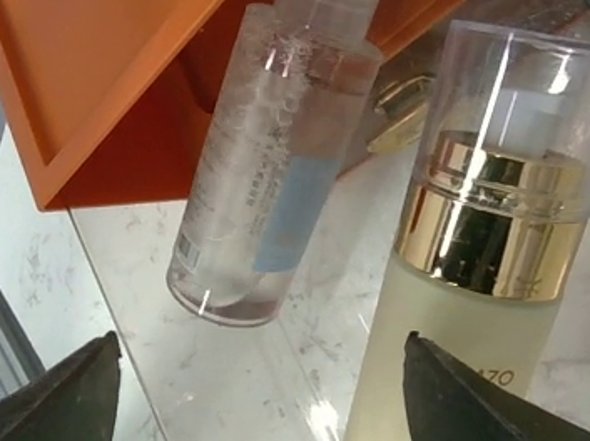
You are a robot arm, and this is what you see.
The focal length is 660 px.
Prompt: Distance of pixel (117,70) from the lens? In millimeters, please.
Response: Approx. 179 millimeters.

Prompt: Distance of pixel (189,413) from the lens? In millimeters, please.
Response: Approx. 400 millimeters.

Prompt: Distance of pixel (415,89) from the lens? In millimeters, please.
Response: Approx. 229 millimeters.

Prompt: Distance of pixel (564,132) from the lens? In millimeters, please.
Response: Approx. 146 millimeters.

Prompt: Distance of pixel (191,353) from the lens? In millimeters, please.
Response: Approx. 396 millimeters.

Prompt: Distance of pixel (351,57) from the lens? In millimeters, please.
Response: Approx. 183 millimeters.

